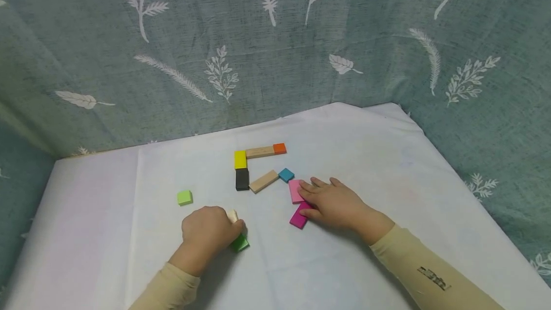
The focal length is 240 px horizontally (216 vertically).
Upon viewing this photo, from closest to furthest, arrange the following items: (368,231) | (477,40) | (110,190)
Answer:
(368,231) → (477,40) → (110,190)

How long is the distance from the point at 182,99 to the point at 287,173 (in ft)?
1.08

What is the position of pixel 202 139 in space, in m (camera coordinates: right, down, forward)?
(-0.206, -0.049, 0.655)

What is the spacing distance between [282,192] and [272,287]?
0.21 meters

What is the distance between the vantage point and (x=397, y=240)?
384mm

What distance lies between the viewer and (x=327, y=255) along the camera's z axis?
47.2 centimetres

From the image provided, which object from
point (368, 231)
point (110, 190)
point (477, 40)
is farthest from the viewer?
point (110, 190)

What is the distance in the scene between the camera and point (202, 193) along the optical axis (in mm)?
559

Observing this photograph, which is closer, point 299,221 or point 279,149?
point 299,221

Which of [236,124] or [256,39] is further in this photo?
[236,124]

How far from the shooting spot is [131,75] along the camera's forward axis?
51.8 cm

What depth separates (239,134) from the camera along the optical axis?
2.164ft

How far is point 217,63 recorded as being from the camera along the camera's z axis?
537mm

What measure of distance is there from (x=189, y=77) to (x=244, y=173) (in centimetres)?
28.4

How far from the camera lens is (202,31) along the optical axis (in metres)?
0.48

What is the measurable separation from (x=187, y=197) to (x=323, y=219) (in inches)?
12.29

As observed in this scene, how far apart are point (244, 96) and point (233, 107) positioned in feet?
0.15

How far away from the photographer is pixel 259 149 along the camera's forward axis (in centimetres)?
62.3

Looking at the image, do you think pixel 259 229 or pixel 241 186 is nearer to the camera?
pixel 259 229

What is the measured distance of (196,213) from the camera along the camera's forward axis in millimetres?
439

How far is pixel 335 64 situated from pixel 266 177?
0.35 meters

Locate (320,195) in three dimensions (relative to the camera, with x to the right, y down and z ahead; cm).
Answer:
(8.9, 9.0, 47.5)

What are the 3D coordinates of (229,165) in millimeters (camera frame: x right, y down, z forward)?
(-117, 29, 593)
